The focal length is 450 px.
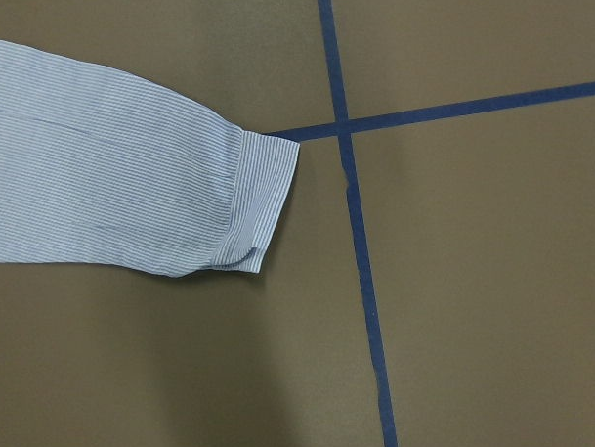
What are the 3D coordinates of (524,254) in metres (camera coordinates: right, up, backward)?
(0.171, -0.024, -0.338)

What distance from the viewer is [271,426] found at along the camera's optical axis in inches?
13.40

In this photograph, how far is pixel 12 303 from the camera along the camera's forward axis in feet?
1.126

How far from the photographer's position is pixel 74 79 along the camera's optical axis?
1.124ft

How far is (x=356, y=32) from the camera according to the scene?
33.9cm

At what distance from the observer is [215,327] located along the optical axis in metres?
0.342

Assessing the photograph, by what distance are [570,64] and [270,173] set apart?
0.240m

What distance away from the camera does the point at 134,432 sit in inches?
13.46

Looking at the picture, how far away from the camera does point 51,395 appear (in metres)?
0.342

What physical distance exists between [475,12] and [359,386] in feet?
0.967

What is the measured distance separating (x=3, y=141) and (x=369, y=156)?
27.6 centimetres

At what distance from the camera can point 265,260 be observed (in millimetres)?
342

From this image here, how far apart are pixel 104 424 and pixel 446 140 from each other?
1.097 feet

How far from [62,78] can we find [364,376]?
320 mm

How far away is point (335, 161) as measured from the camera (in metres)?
0.340

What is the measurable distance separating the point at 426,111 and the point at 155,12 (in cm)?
21.7

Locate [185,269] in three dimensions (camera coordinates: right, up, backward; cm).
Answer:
(-8.1, -3.3, -32.6)

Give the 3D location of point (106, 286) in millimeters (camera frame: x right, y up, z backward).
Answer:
(-144, -47, -343)
